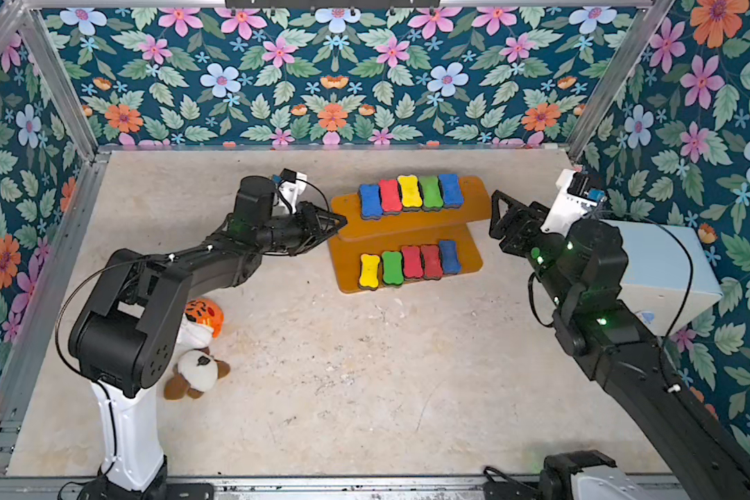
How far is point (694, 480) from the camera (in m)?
0.455
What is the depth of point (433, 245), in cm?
102.2
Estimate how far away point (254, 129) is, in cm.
122.9
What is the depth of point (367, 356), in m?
0.908
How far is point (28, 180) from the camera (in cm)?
103.8
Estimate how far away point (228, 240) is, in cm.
77.6
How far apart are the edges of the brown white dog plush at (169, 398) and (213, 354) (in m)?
0.099
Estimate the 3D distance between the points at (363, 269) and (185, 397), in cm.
39.4
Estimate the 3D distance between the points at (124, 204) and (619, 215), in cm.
108.6
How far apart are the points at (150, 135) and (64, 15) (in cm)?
33.4
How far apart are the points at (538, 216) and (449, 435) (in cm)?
39.1
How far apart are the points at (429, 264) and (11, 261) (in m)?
0.809
